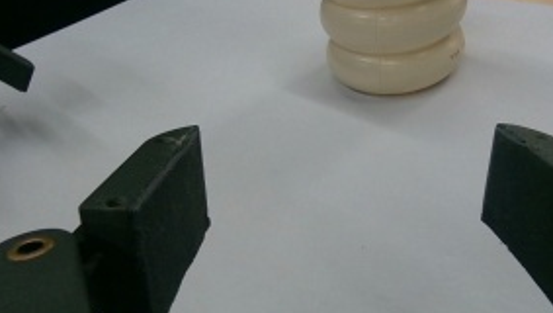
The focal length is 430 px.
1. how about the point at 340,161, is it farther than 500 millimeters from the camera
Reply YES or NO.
NO
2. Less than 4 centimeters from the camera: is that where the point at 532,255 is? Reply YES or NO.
NO
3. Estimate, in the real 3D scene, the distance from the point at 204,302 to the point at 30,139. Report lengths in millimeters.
roughly 249 millimeters
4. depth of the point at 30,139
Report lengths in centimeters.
roughly 36.7 centimeters
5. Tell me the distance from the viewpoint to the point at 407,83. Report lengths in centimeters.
roughly 28.7 centimeters
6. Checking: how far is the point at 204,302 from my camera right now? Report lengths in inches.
roughly 7.9 inches
